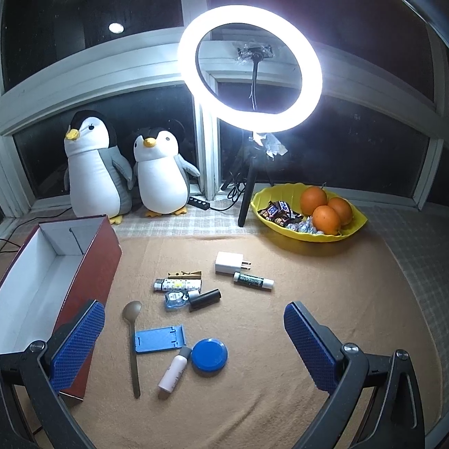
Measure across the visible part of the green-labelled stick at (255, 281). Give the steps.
Physical span ≈ 7.1 cm
Edges: (233, 277), (273, 285)
Apparent span = sqrt((273 - 233)^2 + (285 - 277)^2) = 41 px
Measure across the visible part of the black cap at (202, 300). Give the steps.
Physical span ≈ 5.5 cm
Edges: (188, 305), (221, 295)
Apparent span = sqrt((221 - 188)^2 + (305 - 295)^2) = 34 px
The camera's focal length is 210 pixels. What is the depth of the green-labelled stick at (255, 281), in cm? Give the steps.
Depth = focal length * physical span / apparent span = 210 * 7.1 / 41 = 36.4 cm
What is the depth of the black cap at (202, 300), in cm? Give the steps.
Depth = focal length * physical span / apparent span = 210 * 5.5 / 34 = 34.0 cm
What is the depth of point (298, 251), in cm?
41.0
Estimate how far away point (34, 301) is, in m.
0.342
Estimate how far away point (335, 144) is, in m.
0.480
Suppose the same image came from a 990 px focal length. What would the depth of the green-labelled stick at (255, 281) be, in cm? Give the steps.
Depth = focal length * physical span / apparent span = 990 * 7.1 / 41 = 171.4 cm
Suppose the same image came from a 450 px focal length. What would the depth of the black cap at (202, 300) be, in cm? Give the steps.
Depth = focal length * physical span / apparent span = 450 * 5.5 / 34 = 72.8 cm
